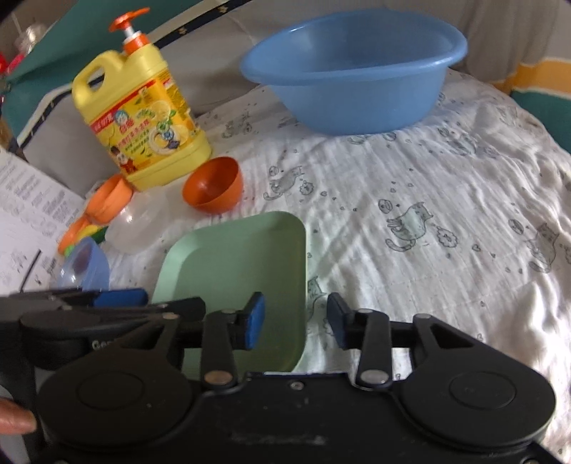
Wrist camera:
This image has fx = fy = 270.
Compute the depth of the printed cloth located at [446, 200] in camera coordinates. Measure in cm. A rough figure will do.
19 centimeters

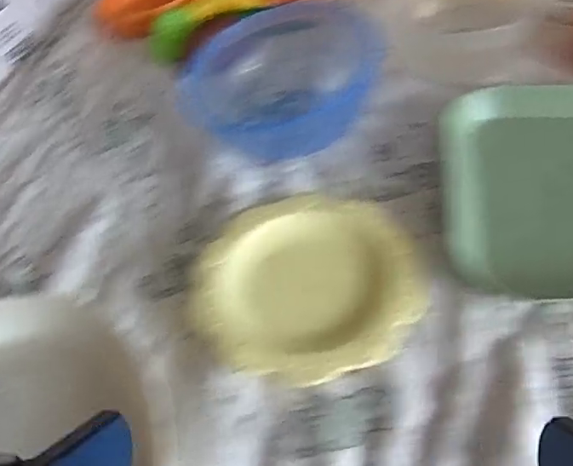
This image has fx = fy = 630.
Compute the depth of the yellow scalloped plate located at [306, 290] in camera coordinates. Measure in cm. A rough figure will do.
28 centimeters

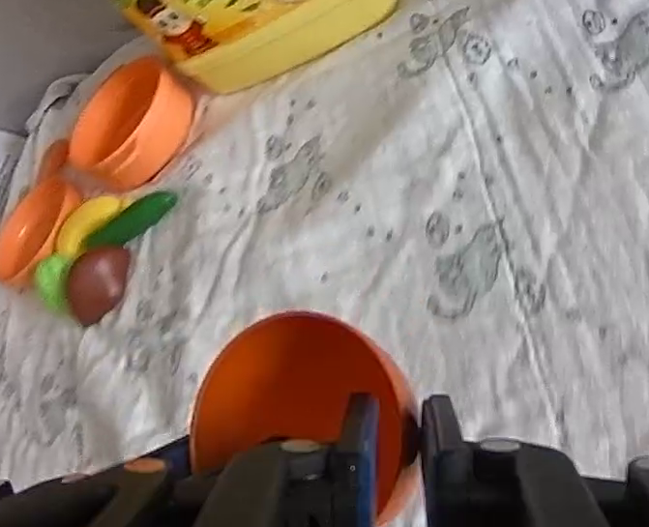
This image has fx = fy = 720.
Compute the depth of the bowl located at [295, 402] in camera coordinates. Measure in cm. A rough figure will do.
17 centimeters

